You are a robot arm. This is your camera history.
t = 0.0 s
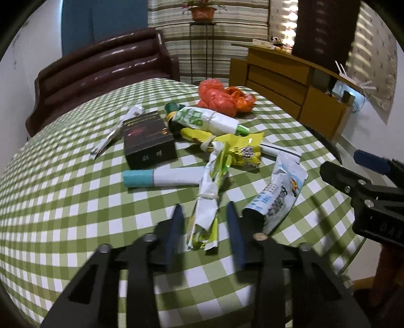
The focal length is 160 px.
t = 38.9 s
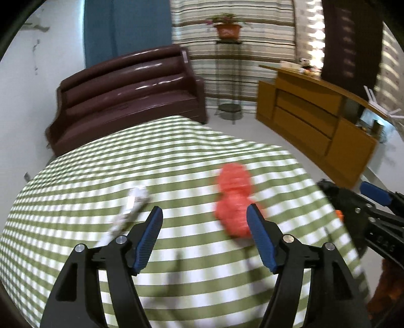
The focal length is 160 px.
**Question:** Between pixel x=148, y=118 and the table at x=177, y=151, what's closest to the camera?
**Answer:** the table at x=177, y=151

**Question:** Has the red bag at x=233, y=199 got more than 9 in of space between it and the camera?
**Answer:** no

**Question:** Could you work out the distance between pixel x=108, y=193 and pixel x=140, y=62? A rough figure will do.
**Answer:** 79 in

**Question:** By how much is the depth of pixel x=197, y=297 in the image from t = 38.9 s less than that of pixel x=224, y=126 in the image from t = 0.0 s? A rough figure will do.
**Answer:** 2 in

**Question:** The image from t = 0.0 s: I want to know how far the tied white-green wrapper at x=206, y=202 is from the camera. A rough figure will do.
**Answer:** 5 in

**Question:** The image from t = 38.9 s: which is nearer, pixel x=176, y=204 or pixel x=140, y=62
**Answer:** pixel x=176, y=204

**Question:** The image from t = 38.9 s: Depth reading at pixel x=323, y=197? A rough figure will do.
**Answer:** 7 in

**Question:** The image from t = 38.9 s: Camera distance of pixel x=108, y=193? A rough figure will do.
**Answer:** 9 in

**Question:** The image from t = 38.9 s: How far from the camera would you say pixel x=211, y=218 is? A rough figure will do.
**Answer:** 7 in

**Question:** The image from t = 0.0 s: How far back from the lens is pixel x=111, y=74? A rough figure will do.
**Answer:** 53 in

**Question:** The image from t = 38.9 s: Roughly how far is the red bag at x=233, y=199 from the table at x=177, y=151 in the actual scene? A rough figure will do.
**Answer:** 8 in

